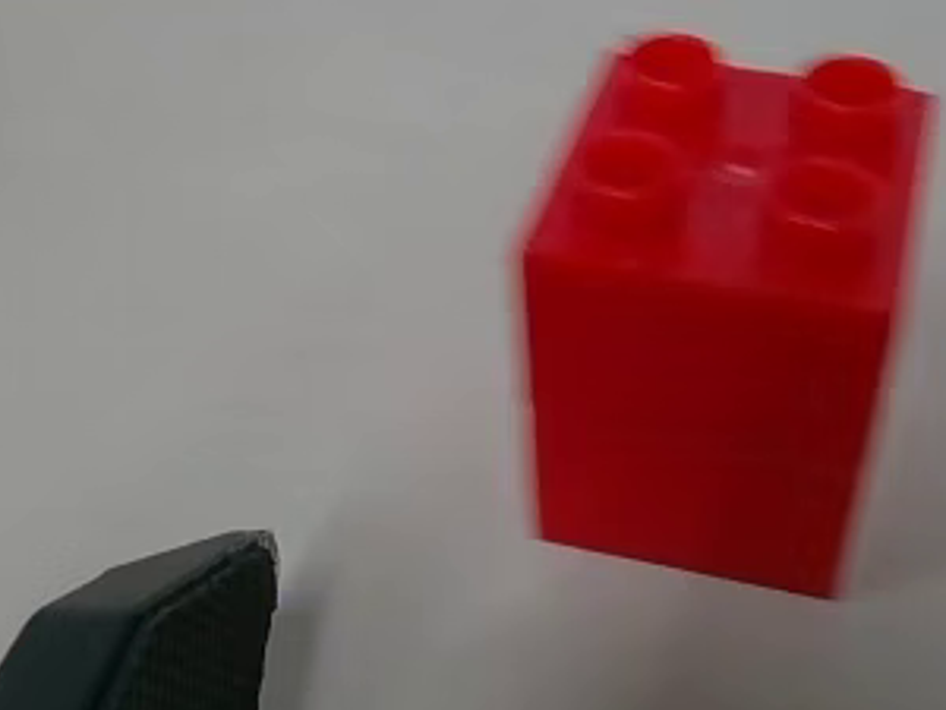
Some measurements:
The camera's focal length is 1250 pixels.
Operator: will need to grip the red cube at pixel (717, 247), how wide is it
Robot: 2.8 cm
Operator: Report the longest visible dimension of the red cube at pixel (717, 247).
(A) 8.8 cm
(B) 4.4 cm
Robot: (B)
